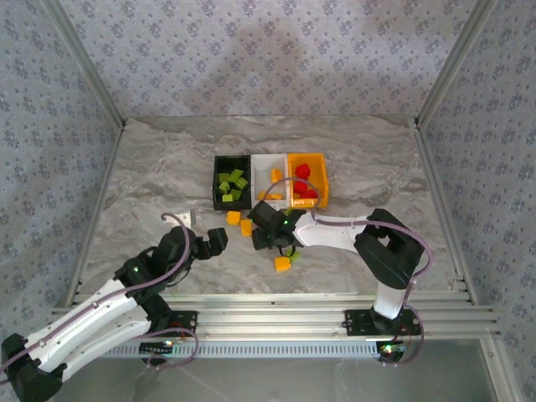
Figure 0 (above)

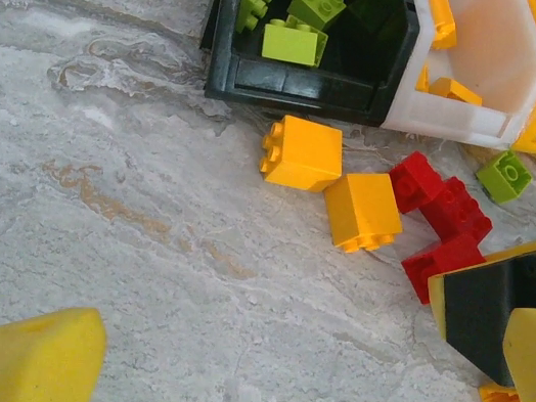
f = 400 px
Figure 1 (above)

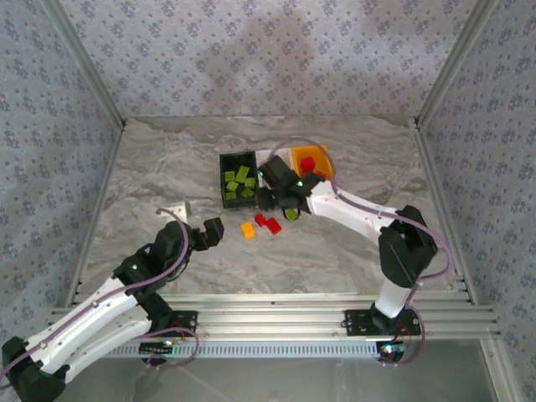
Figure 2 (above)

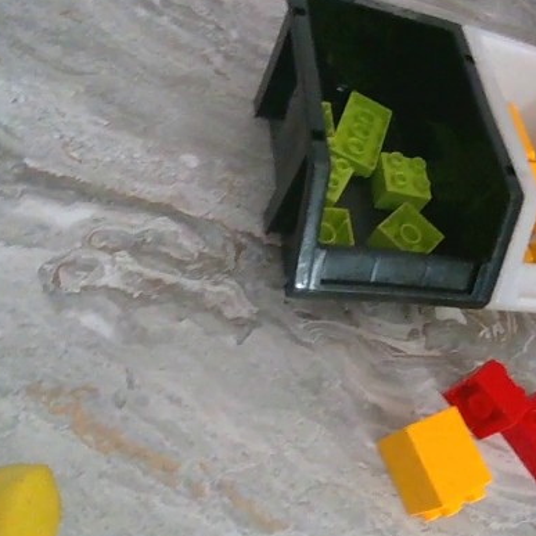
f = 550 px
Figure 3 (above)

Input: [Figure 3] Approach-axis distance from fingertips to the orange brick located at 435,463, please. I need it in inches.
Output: 4.7 inches
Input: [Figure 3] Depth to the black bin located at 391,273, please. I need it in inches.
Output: 11.0 inches
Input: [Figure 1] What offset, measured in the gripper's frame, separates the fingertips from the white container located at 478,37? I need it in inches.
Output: 6.0 inches right, 1.4 inches up, 11.8 inches forward
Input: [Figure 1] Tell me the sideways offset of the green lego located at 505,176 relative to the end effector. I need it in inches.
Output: 6.4 inches right
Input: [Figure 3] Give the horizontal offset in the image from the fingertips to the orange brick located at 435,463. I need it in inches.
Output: 1.9 inches right
